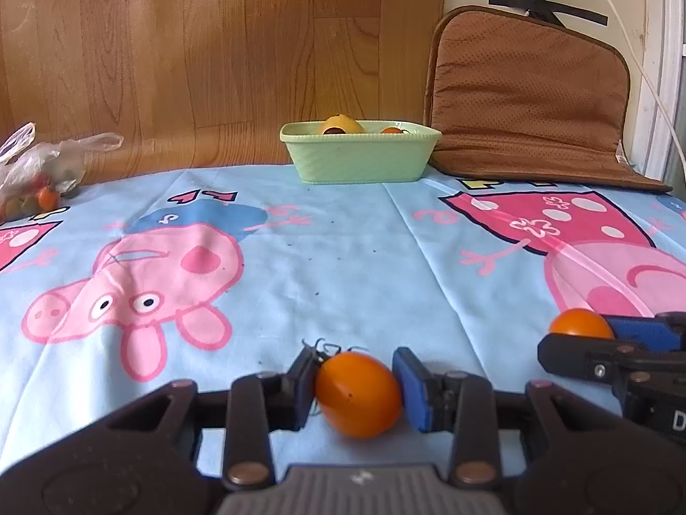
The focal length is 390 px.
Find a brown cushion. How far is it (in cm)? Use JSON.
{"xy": [525, 98], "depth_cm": 50.1}
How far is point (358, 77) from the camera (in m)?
0.489
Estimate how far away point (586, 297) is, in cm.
20.9
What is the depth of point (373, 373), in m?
0.132
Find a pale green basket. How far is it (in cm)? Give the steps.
Pixel: (373, 156)
Edges: (289, 153), (432, 150)
Span in the image = sqrt((432 - 289)^2 + (153 - 150)^2) = 143 px
True span ≈ 14.9 cm
Depth = focal length * true span / span in the image = 390 * 14.9 / 143 = 40.6 cm
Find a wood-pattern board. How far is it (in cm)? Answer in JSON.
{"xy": [187, 35], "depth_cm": 41.2}
